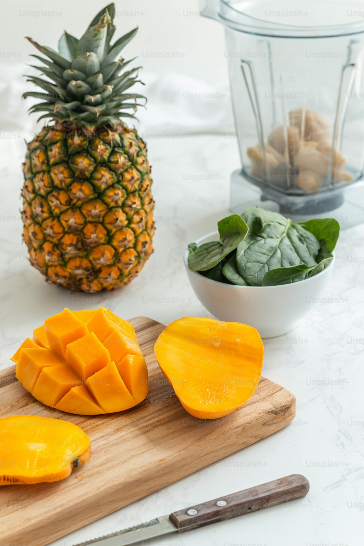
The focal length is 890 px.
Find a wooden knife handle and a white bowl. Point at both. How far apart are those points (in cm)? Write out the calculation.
Wooden knife handle: at (241, 502), depth: about 60.4 cm
White bowl: at (258, 299), depth: about 72.7 cm
Offset in the image plane: about 13.5 cm
Depth offset = 72.7 - 60.4 = 12.3 cm
Straight-line distance = sqrt(offset in the image plane^2 + depth offset^2) = sqrt(13.5^2 + 12.3^2) = 18.3 cm
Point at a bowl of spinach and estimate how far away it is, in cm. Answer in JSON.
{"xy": [263, 268], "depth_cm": 72.8}
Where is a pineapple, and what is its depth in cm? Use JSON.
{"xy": [87, 165], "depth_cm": 77.0}
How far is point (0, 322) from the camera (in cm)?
82.3
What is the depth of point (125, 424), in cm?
66.0
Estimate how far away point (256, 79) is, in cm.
93.3
